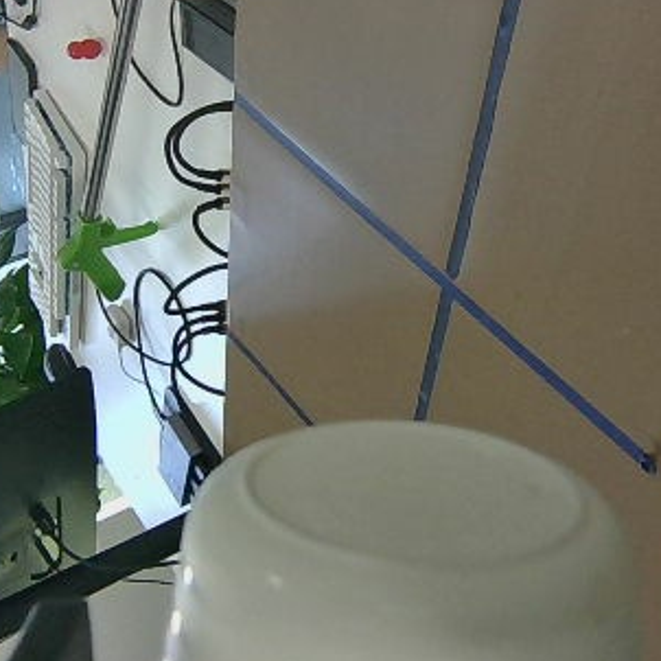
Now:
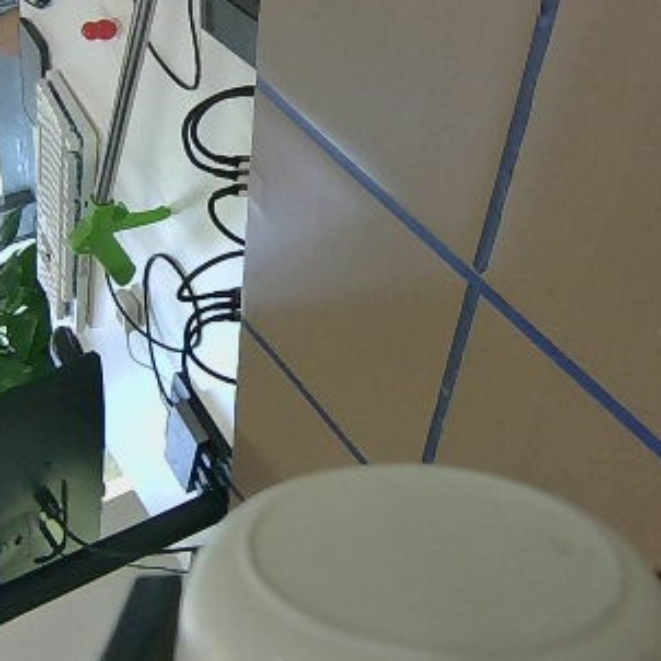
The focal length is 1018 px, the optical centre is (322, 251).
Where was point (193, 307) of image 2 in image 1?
[182, 320]
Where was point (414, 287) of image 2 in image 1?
[391, 295]
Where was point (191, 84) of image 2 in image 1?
[174, 100]
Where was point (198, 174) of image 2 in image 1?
[182, 188]
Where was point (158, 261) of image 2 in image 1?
[148, 276]
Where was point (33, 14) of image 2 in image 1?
[20, 34]
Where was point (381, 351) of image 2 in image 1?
[362, 358]
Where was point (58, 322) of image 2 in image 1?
[51, 340]
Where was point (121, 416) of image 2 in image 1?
[115, 433]
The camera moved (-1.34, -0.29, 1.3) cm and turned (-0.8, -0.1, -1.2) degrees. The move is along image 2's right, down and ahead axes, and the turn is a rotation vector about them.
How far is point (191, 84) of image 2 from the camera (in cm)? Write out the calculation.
Match in image 1: (174, 100)
Lens distortion: small
Without the rotation = (174, 100) rotated by (0.8, 0.1, 1.2) degrees = (179, 82)
Parallax in x = 179 - 191 = -12 px
Pixels from centre = 179 - 322 = -143 px
Depth = (focal length × move right - pixels from centre × move ahead) / parallax = (1018 × (-1.34) - (-143) × 1.3) / (-12) = (-1364.12 - (-185.9)) / (-12) = -1178.22 / (-12) = 98.2 cm
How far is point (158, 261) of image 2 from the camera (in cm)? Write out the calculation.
Match in image 1: (148, 276)
Lens distortion: small
Without the rotation = (148, 276) rotated by (0.8, 0.1, 1.2) degrees = (150, 258)
Parallax in x = 150 - 158 = -8 px, too small to triangulate
Depth by eye ≈ 119.4 cm
